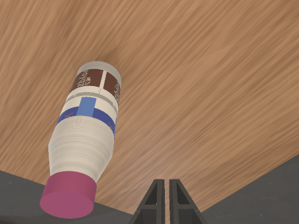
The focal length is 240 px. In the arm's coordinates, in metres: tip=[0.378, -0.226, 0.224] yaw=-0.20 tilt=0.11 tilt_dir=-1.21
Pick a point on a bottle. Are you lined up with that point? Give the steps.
Bottle: at (82, 141)
Where the gripper would land: (155, 58)
Gap right in the image ≈ -0.052 m
Gap up in the image ≈ -0.002 m
Image right, in the arm's axes = (cos(yaw), sin(yaw)) = (cos(-0.20), sin(-0.20)) = (0.980, -0.199)
Image up, in the arm's axes = (-sin(yaw), cos(yaw)) = (0.199, 0.980)
Move = gap right × image right + gap up × image up = -0.052 × (0.980, -0.199) + (-0.002) × (0.199, 0.980) = (-0.051, 0.008) m
New position = tip + move = (0.378, -0.226) + (-0.051, 0.008) = (0.327, -0.218) m
Length of the move = √((-0.051)² + 0.008²) = 0.052 m
Lined up (within 0.02 m)? 0.052 ≥ 0.02, so no
